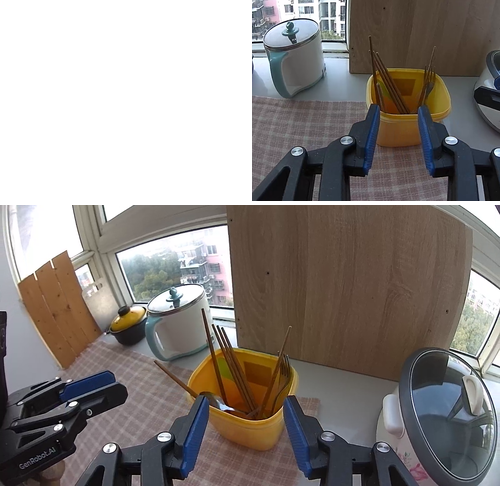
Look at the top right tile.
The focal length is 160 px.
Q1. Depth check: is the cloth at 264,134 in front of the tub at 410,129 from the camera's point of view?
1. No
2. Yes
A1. 1

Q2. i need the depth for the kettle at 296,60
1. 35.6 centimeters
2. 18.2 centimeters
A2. 1

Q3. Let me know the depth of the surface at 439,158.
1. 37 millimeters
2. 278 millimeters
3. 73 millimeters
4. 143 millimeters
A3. 3

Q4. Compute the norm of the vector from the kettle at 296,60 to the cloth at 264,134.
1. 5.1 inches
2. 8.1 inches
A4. 2

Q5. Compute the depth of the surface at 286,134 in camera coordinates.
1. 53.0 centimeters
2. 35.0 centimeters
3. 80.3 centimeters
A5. 2

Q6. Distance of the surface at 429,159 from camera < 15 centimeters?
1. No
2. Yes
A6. 2

